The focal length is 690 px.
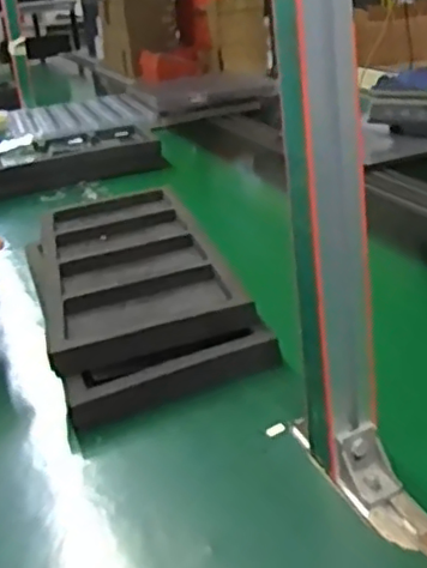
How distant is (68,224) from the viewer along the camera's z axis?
110.5 cm

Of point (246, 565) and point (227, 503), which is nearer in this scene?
point (246, 565)

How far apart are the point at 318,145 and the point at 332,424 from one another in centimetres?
23.0

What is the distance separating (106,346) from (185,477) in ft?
0.60

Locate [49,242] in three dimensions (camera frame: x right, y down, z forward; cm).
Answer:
(-23.7, -6.7, 104.1)

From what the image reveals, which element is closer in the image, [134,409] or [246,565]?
[246,565]

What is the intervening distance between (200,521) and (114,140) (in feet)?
3.74

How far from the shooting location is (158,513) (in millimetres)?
593

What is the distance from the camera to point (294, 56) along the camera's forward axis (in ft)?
1.51

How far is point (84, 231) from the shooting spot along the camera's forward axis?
1070 millimetres

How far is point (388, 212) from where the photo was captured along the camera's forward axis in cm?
196.1

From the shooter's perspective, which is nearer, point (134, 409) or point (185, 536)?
point (185, 536)

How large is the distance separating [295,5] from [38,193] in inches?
43.19

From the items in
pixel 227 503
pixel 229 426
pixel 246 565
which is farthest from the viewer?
pixel 229 426

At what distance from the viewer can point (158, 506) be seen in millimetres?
600

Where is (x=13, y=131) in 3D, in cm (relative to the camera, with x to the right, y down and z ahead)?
(-52.9, -41.3, 184.1)

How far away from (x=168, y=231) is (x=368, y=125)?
2.266 feet

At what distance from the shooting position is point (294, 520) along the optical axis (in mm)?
573

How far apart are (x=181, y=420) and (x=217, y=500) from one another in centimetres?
10.6

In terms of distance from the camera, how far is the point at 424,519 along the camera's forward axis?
54.6 centimetres

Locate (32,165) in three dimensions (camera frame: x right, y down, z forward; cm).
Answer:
(-37.7, -25.5, 146.6)

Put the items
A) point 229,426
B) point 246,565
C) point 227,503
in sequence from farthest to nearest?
1. point 229,426
2. point 227,503
3. point 246,565

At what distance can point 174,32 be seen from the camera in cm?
270.0
